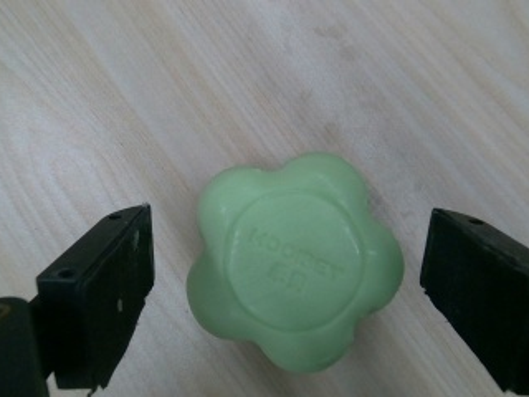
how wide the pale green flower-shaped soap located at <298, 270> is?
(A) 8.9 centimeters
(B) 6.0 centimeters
B

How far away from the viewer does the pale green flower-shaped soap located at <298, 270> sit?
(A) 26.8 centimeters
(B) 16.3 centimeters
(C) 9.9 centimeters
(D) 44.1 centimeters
C

